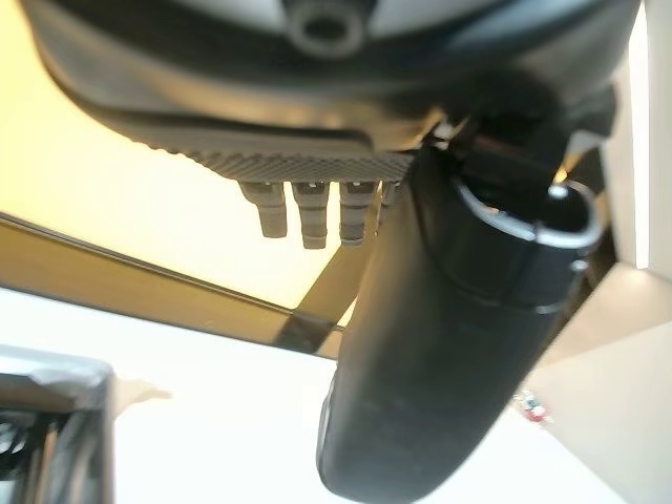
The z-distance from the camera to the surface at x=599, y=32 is 42 millimetres.
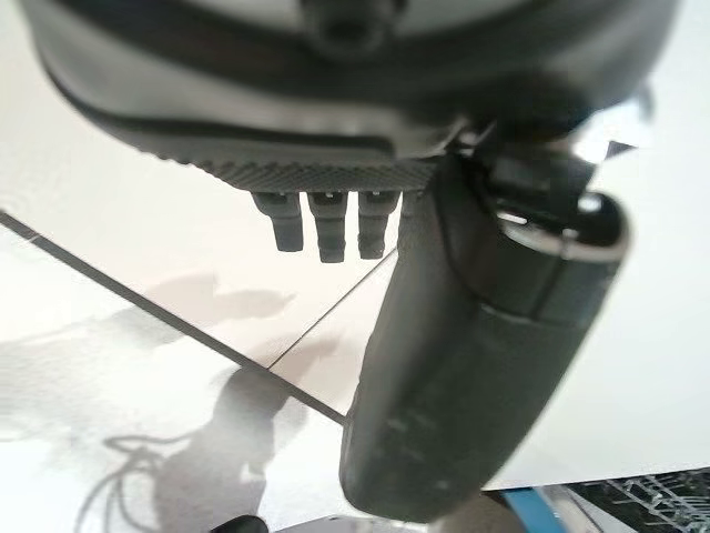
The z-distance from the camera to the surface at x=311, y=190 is 82 millimetres.
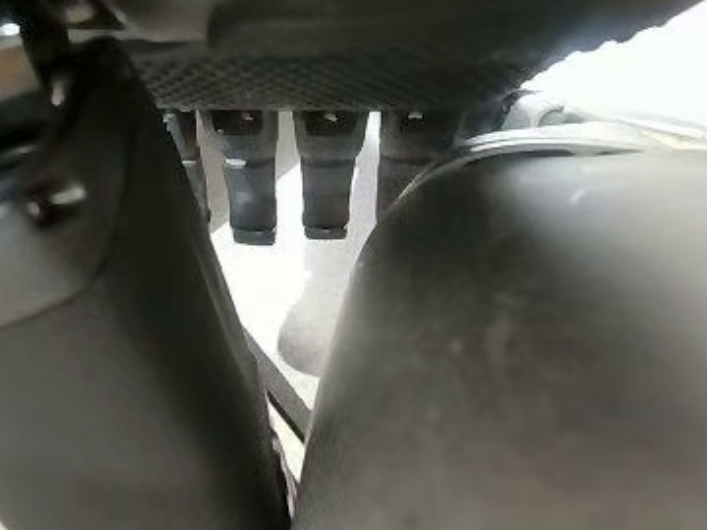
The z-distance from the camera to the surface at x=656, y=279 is 76 millimetres.
